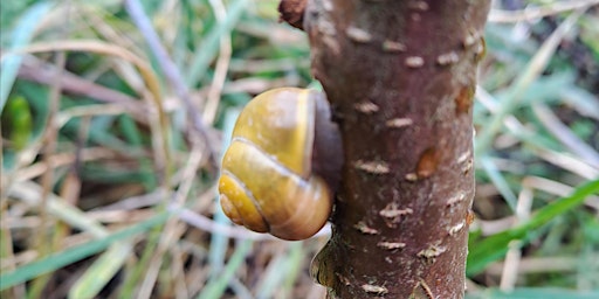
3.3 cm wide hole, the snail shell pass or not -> yes
